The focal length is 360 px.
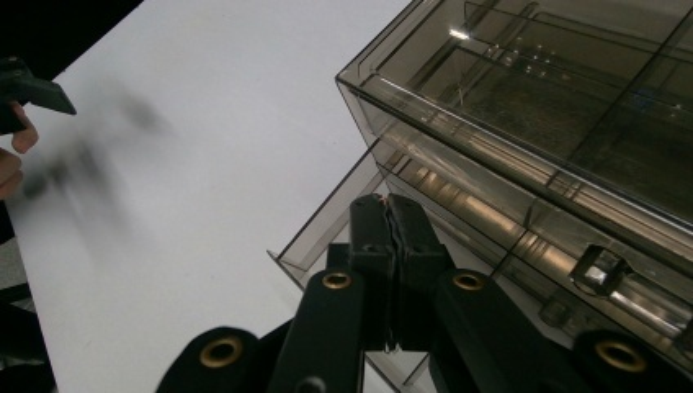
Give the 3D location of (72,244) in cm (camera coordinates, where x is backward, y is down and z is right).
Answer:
(-31.4, 4.3, -24.3)

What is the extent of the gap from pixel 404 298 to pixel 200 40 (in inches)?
16.09

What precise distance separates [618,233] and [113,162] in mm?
396

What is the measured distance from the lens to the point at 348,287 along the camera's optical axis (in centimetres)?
7.0

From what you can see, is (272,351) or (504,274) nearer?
(272,351)

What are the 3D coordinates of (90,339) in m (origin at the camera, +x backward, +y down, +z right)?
(-0.259, 0.105, -0.187)

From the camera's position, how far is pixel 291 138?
0.275 m

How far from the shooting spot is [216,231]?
26.1 centimetres

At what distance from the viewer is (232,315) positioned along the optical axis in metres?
0.226

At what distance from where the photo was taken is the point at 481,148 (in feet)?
0.337

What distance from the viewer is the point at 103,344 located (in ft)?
0.830

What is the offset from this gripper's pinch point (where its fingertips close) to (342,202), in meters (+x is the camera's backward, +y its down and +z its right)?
(-0.058, -0.004, -0.010)

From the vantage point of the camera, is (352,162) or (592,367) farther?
(352,162)

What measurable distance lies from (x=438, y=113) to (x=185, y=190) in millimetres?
244

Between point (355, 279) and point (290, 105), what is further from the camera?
point (290, 105)

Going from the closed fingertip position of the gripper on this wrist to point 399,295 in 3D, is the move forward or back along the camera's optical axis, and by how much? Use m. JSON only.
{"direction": "back", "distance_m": 0.034}

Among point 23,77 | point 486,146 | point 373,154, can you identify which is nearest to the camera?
point 486,146

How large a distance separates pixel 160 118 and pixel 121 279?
16.1cm

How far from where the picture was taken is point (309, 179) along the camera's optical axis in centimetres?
25.1

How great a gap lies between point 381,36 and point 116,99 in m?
0.381

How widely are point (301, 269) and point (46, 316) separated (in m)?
0.253

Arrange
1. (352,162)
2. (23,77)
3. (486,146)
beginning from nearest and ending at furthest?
1. (486,146)
2. (352,162)
3. (23,77)

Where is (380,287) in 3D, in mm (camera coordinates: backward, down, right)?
(-78, 20, 8)

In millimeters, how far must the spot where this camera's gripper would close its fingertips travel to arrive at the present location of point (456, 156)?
33

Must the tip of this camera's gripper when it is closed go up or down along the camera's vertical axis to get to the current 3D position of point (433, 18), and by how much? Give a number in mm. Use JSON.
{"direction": "up", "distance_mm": 79}

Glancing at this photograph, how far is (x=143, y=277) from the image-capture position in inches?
10.55

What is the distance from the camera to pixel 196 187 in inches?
11.40
